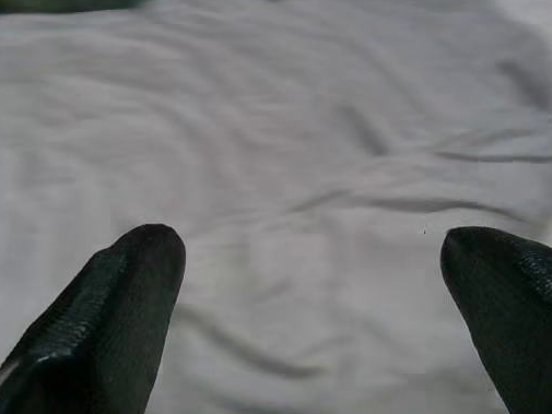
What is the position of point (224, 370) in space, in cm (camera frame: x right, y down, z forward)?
(-3.5, 11.1, 30.2)

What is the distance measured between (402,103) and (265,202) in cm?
22.7

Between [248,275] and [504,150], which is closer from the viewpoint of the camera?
[248,275]

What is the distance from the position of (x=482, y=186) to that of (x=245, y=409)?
26.5cm

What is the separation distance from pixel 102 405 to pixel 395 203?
0.33 metres

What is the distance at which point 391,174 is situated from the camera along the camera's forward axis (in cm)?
41.9

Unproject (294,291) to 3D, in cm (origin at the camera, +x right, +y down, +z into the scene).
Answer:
(1.4, 6.4, 33.9)

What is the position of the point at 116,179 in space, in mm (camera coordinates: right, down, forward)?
(-196, -33, 552)

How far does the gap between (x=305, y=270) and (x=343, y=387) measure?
9.9 cm

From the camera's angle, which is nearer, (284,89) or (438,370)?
(438,370)

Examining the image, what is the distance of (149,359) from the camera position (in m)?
0.08

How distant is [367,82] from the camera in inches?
24.35

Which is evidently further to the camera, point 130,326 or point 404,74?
point 404,74

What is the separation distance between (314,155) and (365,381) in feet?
0.99

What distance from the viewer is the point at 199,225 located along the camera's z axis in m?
0.47

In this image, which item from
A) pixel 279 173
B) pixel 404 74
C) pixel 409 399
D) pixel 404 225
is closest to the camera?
pixel 409 399

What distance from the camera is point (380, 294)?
32.5cm

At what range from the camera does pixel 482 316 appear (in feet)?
0.28

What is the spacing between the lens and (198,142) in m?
0.59

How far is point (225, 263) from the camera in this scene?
365mm

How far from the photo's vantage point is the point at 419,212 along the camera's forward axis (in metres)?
0.36

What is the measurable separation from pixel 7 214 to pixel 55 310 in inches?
21.25

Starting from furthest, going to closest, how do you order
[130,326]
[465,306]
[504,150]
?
[504,150], [465,306], [130,326]
